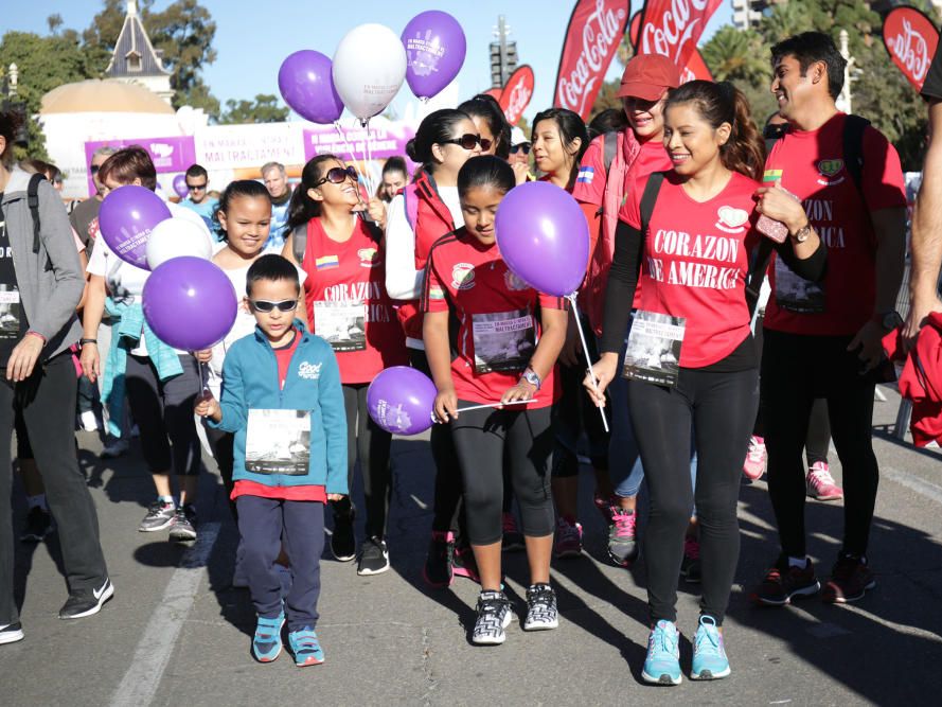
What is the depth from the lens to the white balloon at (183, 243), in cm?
517.2
